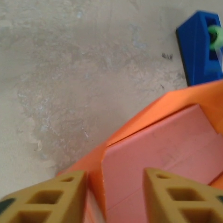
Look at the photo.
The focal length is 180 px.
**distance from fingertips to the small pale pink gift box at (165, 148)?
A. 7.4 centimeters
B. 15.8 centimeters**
A. 7.4 centimeters

